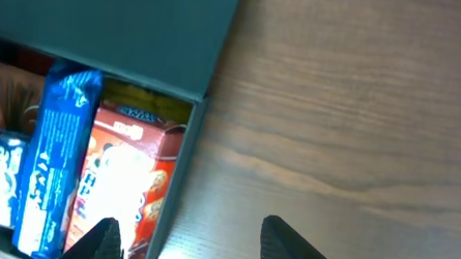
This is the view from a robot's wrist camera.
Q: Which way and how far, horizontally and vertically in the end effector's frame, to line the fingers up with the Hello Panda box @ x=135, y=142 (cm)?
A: left 4.0, then down 5.3
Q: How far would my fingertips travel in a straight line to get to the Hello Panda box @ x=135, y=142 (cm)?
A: 16.9
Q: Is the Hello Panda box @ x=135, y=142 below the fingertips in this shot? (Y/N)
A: N
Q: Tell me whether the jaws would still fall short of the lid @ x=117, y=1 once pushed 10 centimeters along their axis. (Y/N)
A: Y
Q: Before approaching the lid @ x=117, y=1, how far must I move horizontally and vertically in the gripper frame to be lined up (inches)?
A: left 2.2, then up 1.8
